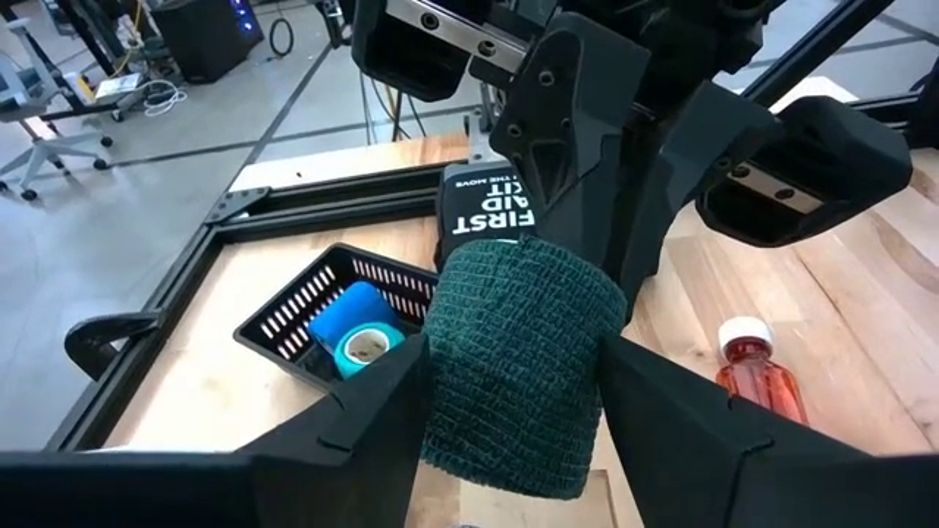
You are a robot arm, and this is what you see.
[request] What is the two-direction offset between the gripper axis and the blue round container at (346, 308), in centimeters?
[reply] left by 10.2 centimetres; down by 8.9 centimetres
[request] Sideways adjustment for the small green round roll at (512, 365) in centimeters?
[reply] left by 0.2 centimetres
